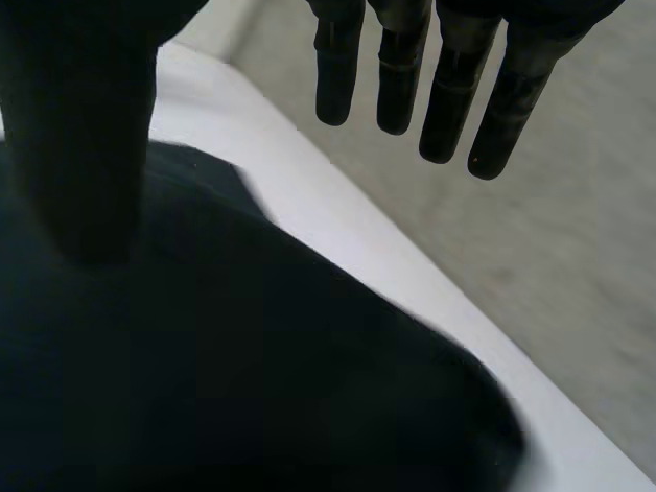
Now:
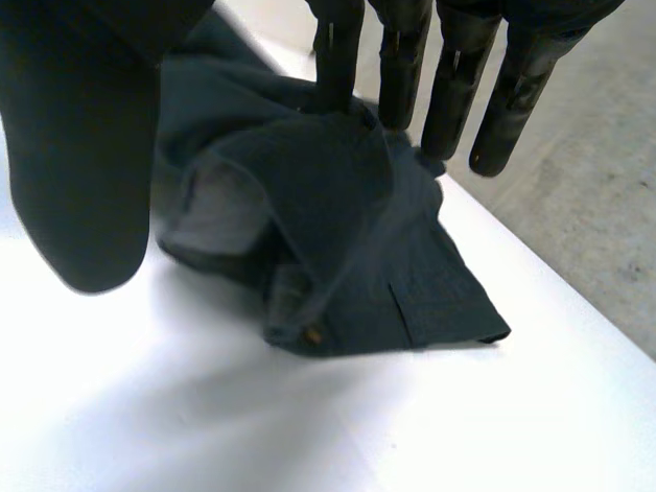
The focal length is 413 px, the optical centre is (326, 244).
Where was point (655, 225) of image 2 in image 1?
[517, 233]
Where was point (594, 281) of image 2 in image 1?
[473, 280]
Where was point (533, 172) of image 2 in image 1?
[424, 185]
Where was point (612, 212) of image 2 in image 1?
[486, 222]
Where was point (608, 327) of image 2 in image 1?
[482, 320]
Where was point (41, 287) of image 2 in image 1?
out of view
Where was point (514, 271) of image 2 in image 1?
[405, 275]
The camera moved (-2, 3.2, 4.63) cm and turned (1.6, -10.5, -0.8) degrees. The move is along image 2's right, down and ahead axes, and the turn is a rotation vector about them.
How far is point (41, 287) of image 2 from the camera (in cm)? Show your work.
Match in image 1: out of view, so can't triangulate
Estimated depth ≈ 19.7 cm
